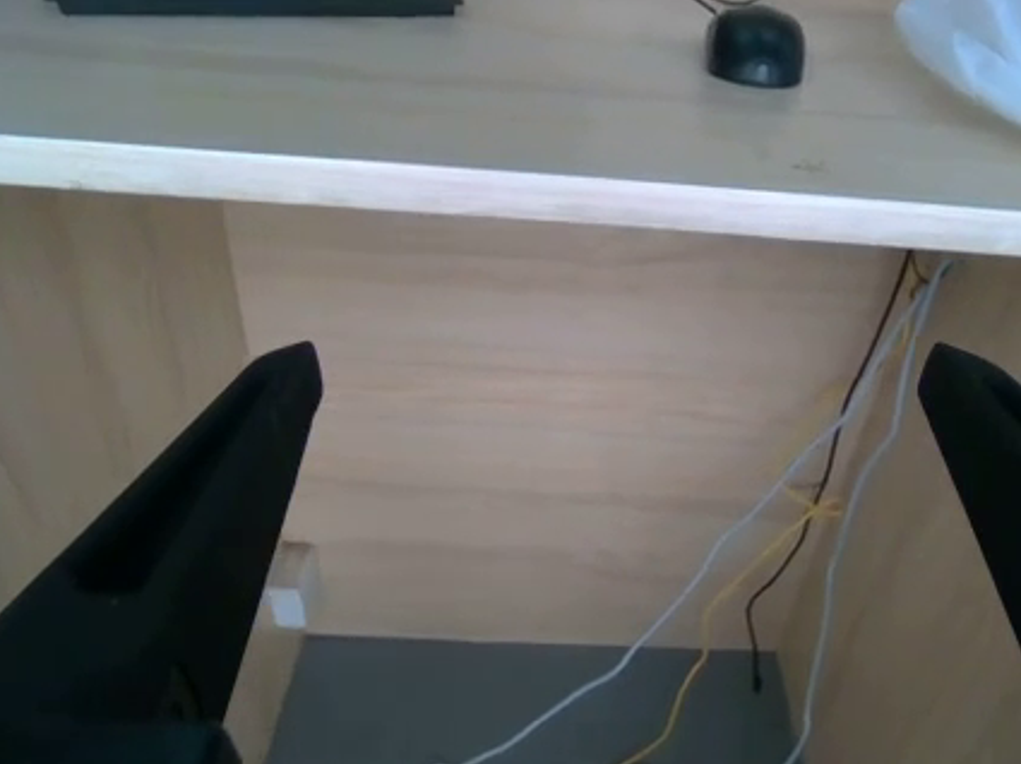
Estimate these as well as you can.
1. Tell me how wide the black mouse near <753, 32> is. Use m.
Roughly 0.051 m.
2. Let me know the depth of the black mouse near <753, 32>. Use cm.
Roughly 41.1 cm.
